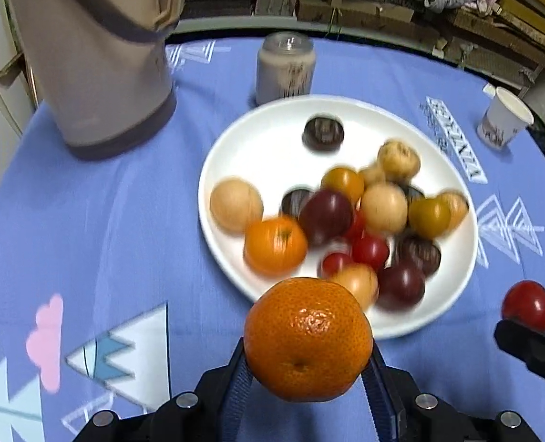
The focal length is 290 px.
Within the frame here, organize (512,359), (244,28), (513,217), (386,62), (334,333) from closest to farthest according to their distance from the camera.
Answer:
(334,333) → (512,359) → (513,217) → (386,62) → (244,28)

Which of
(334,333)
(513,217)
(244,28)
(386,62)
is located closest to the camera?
(334,333)

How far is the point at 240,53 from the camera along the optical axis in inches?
16.41

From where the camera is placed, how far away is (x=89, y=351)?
0.198 metres

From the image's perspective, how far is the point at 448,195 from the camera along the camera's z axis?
231 mm

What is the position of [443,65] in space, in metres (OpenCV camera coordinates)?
(0.339, -0.347, 0.481)

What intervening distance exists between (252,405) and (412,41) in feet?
4.732

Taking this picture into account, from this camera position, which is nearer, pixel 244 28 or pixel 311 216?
pixel 311 216

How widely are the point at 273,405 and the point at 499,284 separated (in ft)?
0.862

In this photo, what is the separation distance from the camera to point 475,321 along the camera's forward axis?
0.723ft

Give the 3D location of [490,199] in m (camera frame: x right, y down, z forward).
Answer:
(0.276, -0.040, 0.302)

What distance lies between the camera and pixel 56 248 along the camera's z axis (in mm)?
245

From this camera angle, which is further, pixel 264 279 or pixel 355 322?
pixel 264 279

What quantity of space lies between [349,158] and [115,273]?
0.258m

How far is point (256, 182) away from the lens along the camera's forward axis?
10.94 inches

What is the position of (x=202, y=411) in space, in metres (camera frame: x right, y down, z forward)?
(-0.022, 0.052, 0.069)

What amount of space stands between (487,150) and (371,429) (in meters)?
0.414

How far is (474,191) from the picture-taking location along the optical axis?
30.5 centimetres

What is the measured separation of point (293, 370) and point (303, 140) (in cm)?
26.4

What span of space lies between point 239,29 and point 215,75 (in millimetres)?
940

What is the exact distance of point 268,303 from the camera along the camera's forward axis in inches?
3.75

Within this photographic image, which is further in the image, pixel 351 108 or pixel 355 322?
pixel 351 108

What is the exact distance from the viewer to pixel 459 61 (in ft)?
3.295
